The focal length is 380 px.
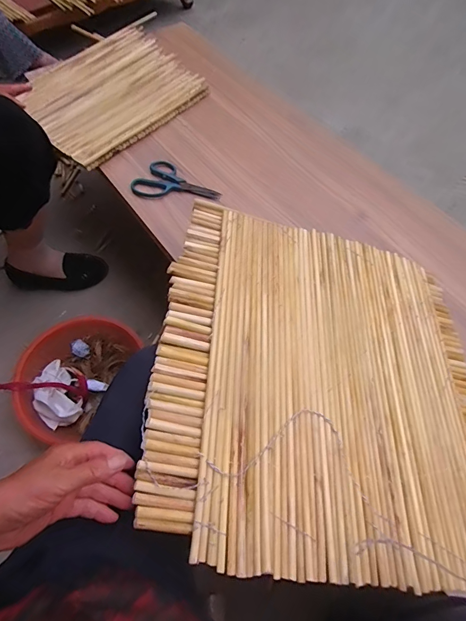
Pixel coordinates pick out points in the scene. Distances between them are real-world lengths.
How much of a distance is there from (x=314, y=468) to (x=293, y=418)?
57 millimetres

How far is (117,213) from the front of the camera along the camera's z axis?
105.3 centimetres

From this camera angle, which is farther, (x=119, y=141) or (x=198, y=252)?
(x=119, y=141)

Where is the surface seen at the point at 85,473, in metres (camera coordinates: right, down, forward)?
(-0.127, 0.140, 0.326)

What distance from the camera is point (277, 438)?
42.1cm

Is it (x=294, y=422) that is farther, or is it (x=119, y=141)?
(x=119, y=141)

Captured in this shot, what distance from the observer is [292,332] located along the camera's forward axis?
1.638ft

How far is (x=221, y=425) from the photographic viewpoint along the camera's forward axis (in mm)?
410

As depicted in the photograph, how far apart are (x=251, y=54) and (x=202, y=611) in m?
1.590

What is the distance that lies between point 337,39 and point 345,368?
1492 mm

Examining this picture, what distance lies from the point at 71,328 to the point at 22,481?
1.794ft

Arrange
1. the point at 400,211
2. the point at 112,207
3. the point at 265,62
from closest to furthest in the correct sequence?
the point at 400,211 → the point at 112,207 → the point at 265,62

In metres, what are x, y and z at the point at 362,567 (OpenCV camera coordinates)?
(0.130, 0.259, 0.382)

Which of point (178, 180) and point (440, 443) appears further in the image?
point (178, 180)

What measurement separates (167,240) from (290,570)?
541 millimetres

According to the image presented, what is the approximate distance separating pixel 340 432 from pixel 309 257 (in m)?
0.255

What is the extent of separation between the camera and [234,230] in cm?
55.5

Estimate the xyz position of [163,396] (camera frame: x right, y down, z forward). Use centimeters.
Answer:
(-7.6, 9.4, 41.5)

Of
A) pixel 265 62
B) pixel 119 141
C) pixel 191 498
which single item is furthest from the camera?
pixel 265 62

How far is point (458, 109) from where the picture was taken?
1.273 metres

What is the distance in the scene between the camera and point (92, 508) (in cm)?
37.5

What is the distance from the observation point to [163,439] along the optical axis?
0.395 metres

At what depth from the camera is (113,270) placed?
3.232 ft
